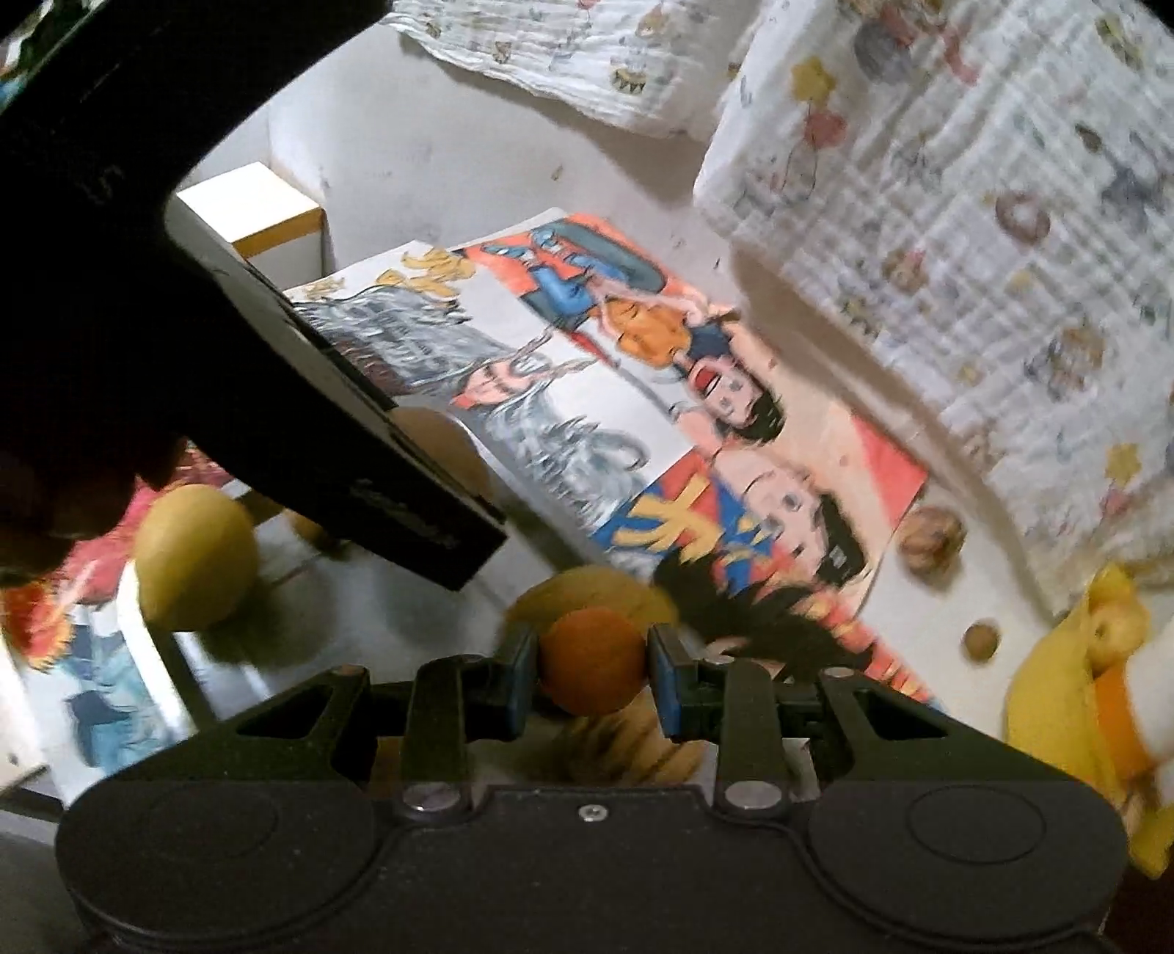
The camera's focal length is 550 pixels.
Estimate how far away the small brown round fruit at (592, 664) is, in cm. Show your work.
Physical size: about 2.9 cm
Opposite edges: (592, 607), (592, 715)
Size in the image = 715 - 607 = 108 px
Depth = focal length * physical size / size in the image = 550 * 2.9 / 108 = 14.8 cm
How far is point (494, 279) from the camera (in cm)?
35.8
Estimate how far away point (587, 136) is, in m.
0.412
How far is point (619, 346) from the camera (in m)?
0.364
